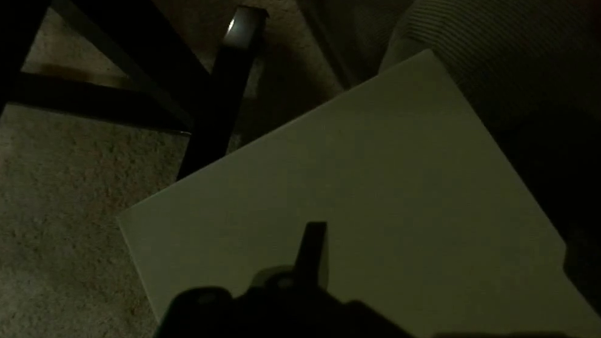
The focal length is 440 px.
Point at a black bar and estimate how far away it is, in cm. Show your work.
Location: (123, 106)
Edges: (98, 118), (103, 86)
Apparent span = sqrt((103 - 98)^2 + (118 - 86)^2) = 32 px
Real span: about 7.9 cm
Distance from the camera = focal length * real span / apparent span = 440 * 7.9 / 32 = 108.6 cm
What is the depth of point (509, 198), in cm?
29.8
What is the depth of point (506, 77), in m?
0.415
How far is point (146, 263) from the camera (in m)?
0.305
